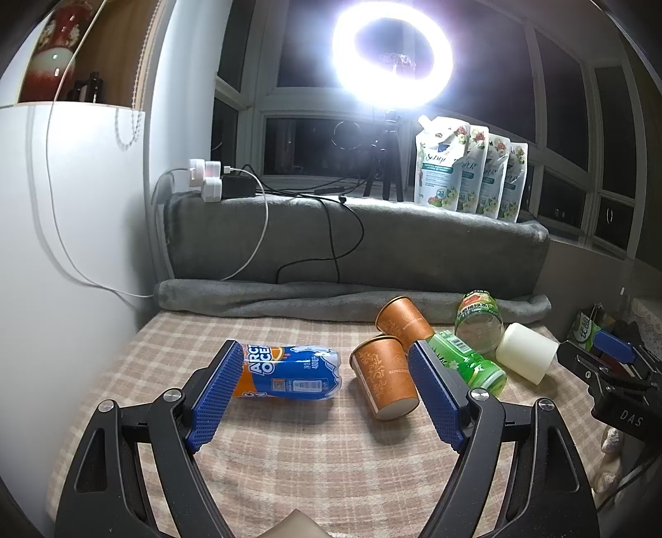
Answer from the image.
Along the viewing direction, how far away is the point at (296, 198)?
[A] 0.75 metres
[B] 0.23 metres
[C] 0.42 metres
[C]
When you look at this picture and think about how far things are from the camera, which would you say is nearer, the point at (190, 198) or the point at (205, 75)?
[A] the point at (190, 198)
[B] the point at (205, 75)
[A]
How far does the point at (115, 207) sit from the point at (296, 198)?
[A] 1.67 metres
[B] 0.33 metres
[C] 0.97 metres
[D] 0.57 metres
[B]
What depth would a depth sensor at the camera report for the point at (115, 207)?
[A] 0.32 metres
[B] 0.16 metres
[A]
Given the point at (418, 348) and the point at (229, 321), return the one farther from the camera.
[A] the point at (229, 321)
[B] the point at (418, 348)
[A]
